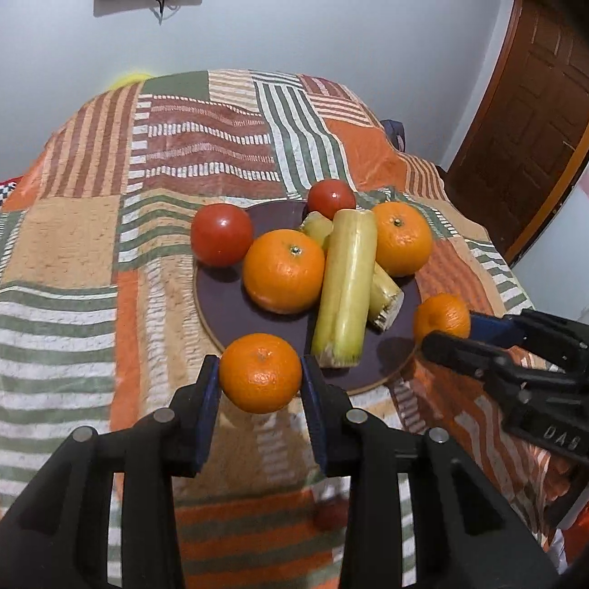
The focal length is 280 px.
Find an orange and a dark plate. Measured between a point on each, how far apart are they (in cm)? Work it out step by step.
Orange: at (260, 369), depth ≈ 9.9 cm
Dark plate: at (227, 313), depth ≈ 19.7 cm
Offset in the image plane ≈ 2.7 cm
Depth offset = 19.7 - 9.9 = 9.8 cm
Straight-line distance = √(offset in the image plane² + depth offset²) = √(2.7² + 9.8²) = 10.2 cm
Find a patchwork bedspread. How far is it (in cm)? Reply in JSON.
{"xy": [69, 324], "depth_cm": 18.5}
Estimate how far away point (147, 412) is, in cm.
15.2
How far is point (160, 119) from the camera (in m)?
0.300
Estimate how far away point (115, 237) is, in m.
0.244
